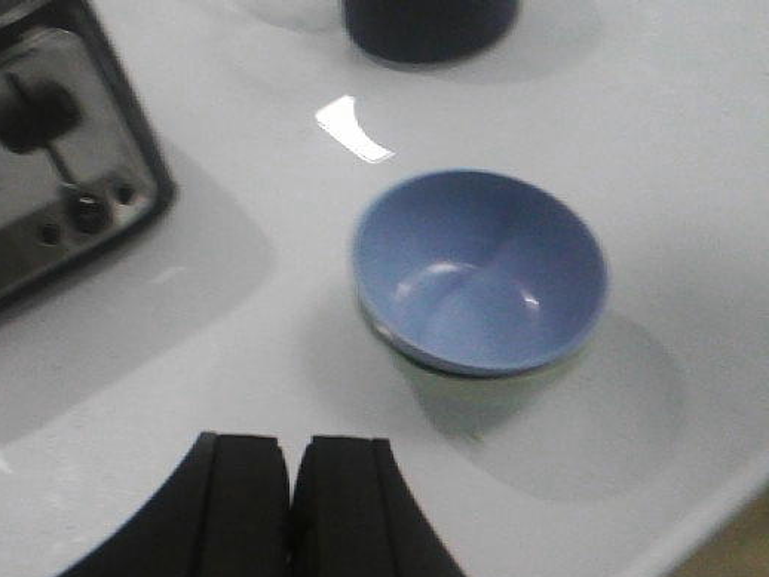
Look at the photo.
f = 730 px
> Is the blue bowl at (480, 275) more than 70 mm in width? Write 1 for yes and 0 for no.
1
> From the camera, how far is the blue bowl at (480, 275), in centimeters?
Looks like 44.4 cm.
